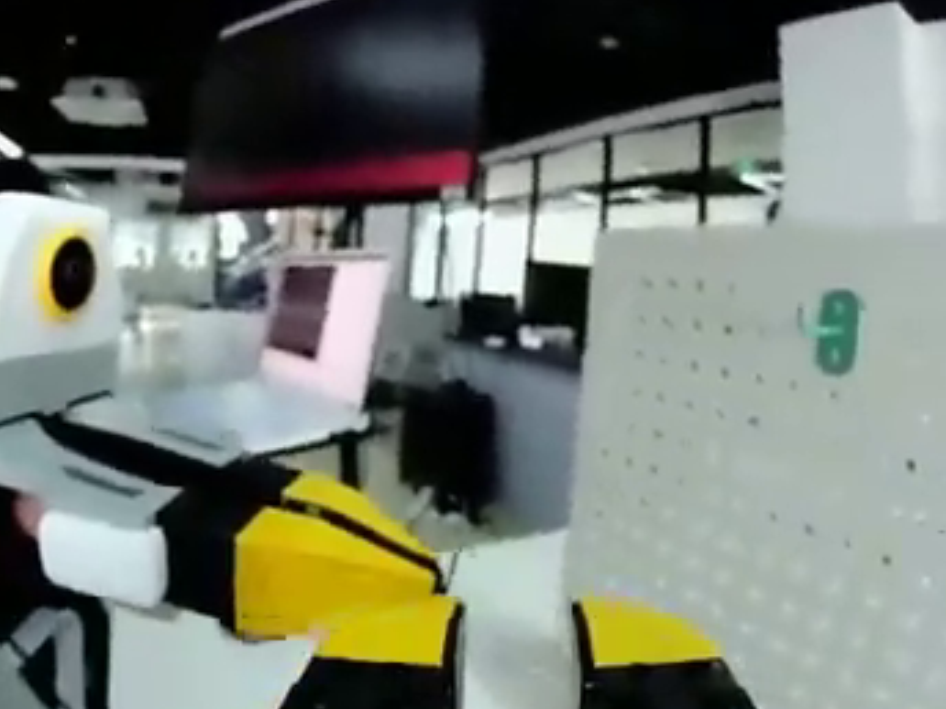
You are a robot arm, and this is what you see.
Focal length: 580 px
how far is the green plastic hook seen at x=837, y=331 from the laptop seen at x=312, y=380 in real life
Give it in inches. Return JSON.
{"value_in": 30.2}
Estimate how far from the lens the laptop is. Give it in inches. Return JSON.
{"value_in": 34.0}
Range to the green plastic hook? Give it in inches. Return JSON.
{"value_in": 10.7}
